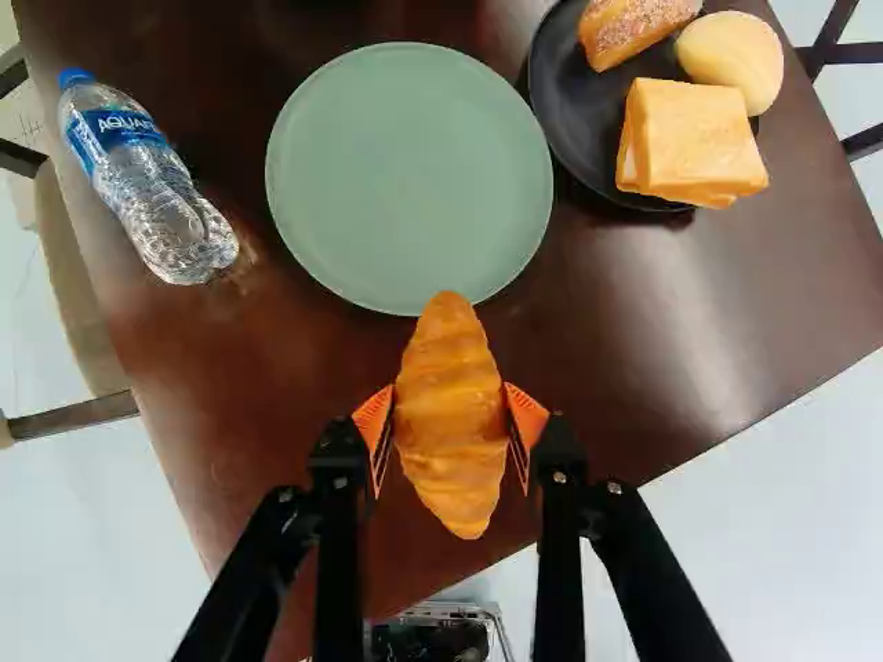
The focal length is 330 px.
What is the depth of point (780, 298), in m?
0.34
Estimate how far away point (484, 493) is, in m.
0.18
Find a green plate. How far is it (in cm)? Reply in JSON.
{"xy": [409, 166], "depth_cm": 30.7}
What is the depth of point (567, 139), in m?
0.33
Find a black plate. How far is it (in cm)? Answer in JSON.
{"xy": [577, 102], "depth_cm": 33.1}
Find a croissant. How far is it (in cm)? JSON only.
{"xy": [451, 442], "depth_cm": 16.7}
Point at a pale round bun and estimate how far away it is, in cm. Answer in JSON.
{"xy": [731, 48], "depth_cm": 29.5}
